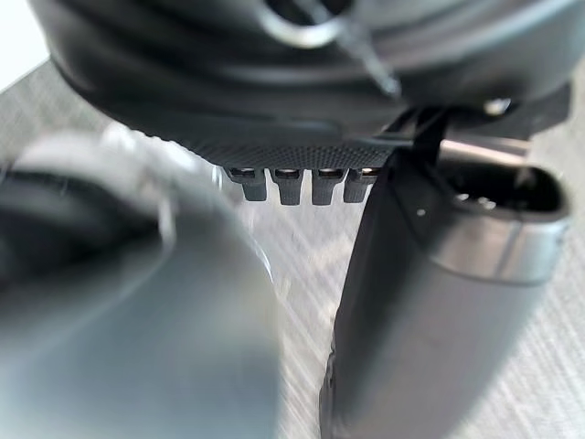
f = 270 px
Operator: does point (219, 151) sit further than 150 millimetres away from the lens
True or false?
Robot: False
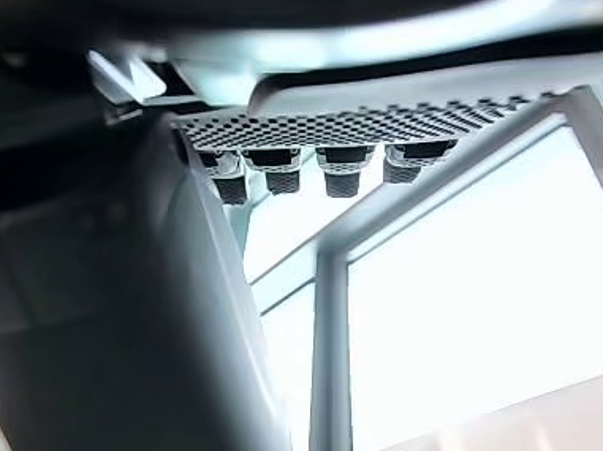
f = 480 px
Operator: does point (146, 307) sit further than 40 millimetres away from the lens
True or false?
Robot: True
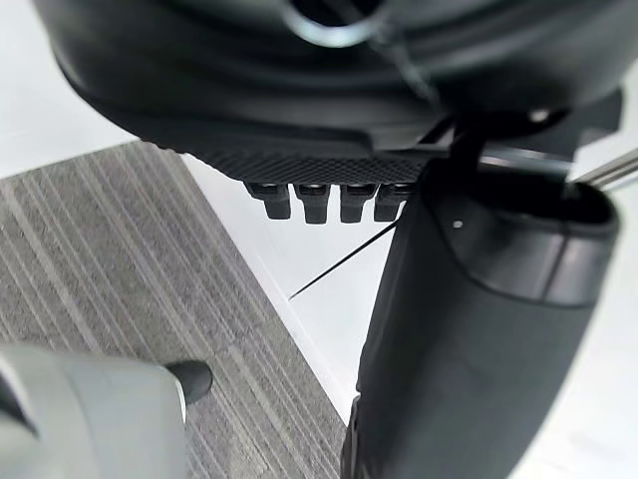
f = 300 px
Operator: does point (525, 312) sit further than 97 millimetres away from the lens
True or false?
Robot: False
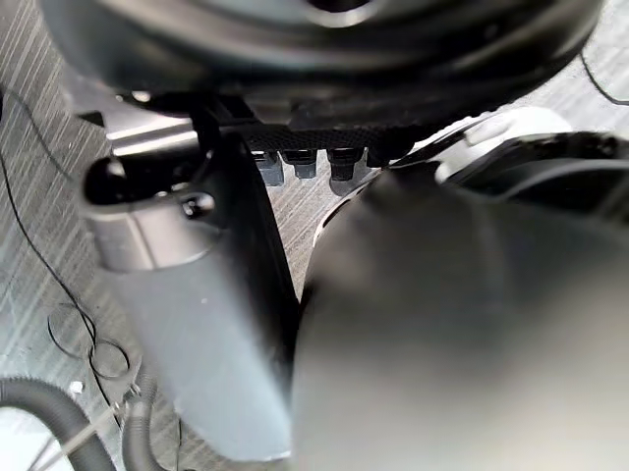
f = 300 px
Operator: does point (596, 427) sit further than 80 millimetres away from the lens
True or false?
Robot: False
